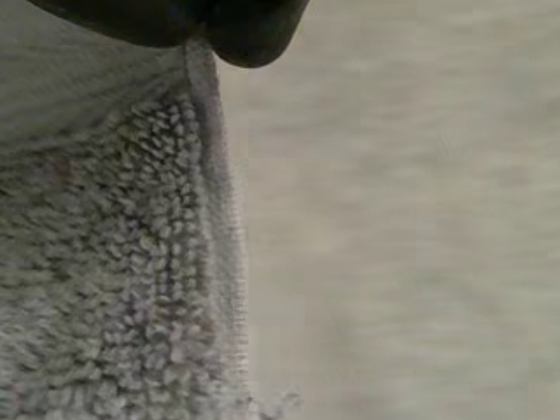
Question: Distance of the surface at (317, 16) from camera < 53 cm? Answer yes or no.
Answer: No

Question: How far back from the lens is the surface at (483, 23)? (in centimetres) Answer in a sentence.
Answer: The depth of the surface at (483, 23) is 60.9 cm.

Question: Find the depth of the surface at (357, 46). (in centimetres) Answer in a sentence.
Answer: The distance between the lens and the surface at (357, 46) is 64.6 cm.

